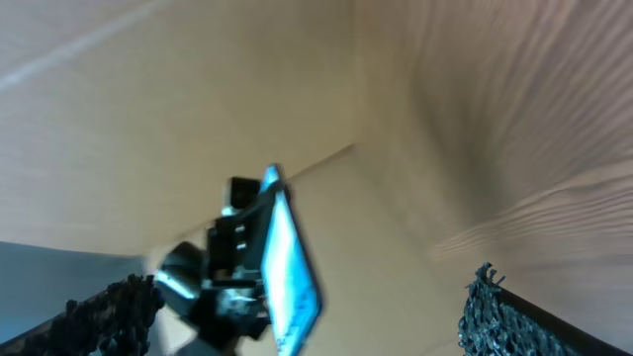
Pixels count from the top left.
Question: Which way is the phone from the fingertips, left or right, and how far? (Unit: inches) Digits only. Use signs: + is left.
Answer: +0.7

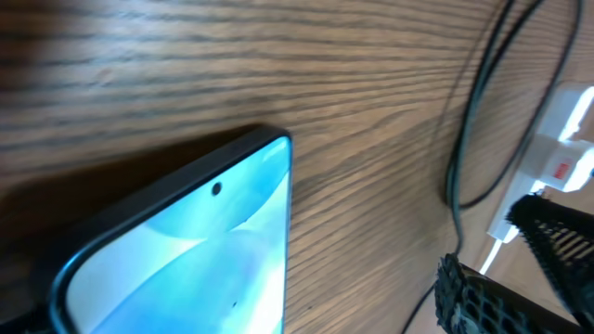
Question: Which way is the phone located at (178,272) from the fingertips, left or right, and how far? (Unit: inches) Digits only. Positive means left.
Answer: +1.2

